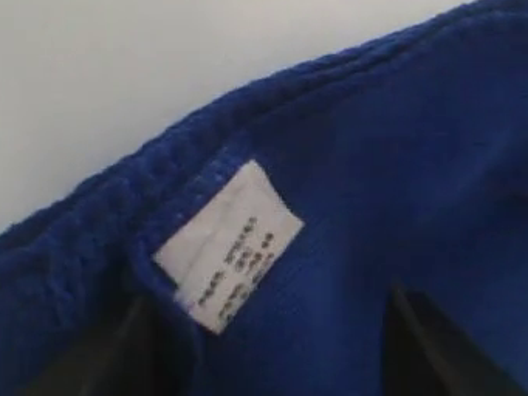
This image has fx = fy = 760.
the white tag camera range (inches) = 5.1
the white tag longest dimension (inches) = 1.1
